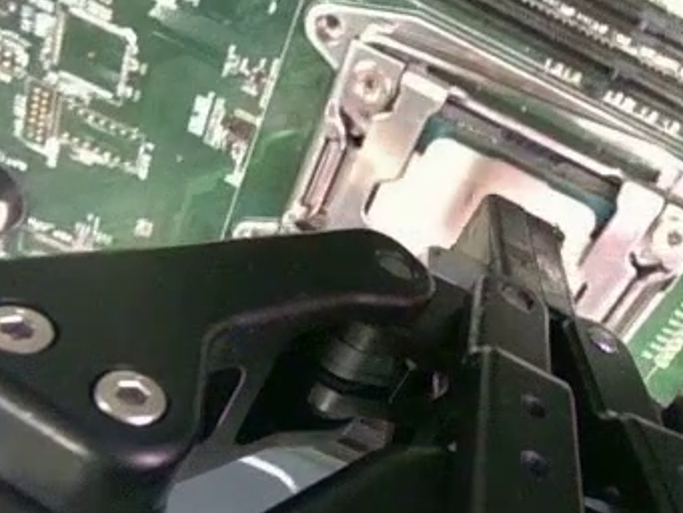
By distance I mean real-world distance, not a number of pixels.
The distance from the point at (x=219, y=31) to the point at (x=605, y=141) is 3 in.
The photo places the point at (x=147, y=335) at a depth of 3 in.
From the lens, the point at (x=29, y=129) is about 8 in away.
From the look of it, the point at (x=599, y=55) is 6 in from the camera.
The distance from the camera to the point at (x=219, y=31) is 7 in.
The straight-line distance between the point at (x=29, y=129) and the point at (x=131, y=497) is 6 in.
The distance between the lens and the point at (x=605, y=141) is 6 in.
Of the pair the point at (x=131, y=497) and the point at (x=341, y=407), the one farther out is the point at (x=341, y=407).
